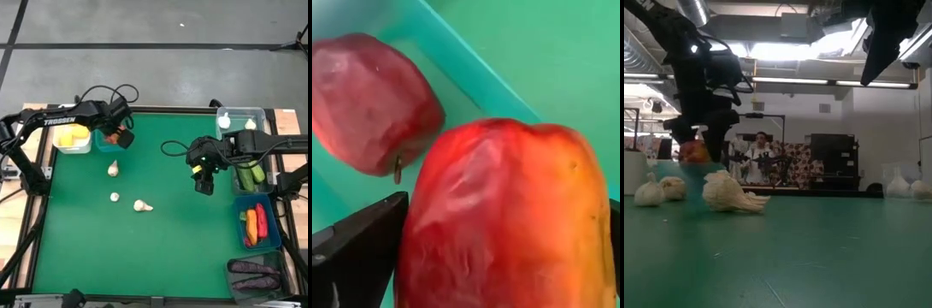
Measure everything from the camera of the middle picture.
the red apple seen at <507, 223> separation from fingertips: 39 mm.
